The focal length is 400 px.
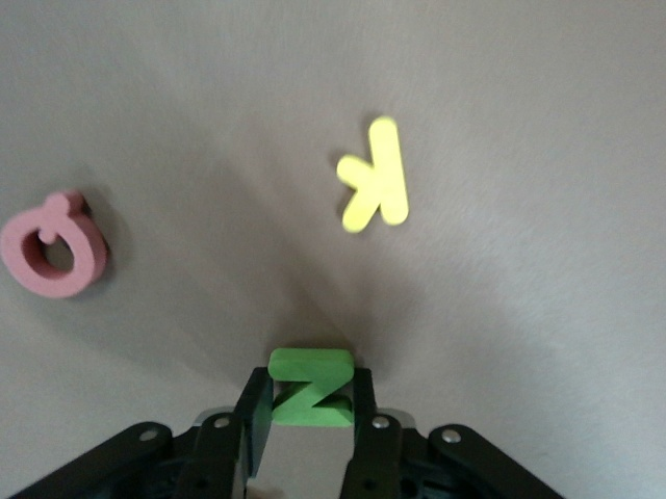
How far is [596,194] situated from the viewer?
0.138m

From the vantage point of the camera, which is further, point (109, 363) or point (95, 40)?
point (109, 363)

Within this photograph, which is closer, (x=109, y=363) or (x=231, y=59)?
(x=231, y=59)

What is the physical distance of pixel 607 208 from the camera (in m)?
0.139

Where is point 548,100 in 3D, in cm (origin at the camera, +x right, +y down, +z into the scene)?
(6.8, -5.0, 12.9)

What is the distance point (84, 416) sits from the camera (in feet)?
0.550

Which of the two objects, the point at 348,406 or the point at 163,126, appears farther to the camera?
the point at 348,406

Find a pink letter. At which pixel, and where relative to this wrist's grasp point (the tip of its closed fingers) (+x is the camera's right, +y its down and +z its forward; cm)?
(55, 245), offset (-9.1, -6.5, -1.9)

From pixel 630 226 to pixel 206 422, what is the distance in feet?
0.510

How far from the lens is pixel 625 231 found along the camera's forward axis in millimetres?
141

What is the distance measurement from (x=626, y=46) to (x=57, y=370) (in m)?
0.234

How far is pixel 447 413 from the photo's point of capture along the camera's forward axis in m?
0.165

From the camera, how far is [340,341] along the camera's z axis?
0.156 metres

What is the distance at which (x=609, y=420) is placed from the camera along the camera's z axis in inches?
6.49

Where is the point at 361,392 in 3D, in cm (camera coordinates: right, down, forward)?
(0.9, 4.8, 14.0)

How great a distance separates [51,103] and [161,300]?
7.6cm

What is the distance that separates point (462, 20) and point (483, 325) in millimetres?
105

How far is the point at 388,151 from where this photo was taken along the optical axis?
0.127 m
